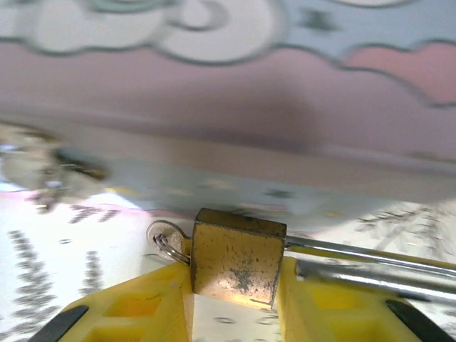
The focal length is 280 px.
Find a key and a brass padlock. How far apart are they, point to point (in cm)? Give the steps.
Key: at (161, 234), depth ≈ 10.0 cm
Brass padlock: at (237, 255), depth ≈ 8.3 cm
Gap across the image ≈ 2.7 cm
Depth gap = 10.0 − 8.3 = 1.7 cm
Distance = √(gap across the image² + depth gap²) = √(2.7² + 1.7²) = 3.2 cm
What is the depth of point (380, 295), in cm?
6.6
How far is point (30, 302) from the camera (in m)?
0.090
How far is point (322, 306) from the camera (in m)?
0.072
